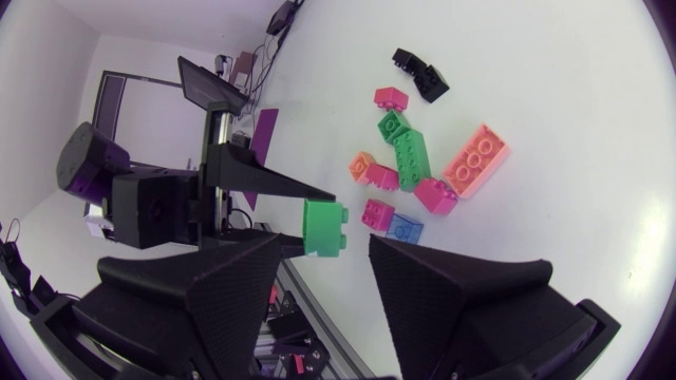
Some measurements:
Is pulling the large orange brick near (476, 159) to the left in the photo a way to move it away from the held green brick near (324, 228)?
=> No.
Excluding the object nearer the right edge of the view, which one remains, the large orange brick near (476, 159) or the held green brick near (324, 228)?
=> The held green brick.
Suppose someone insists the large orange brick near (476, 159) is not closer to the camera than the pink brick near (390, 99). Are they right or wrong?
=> Wrong.
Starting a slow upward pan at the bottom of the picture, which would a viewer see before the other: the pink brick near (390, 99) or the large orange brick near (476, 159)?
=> The large orange brick.
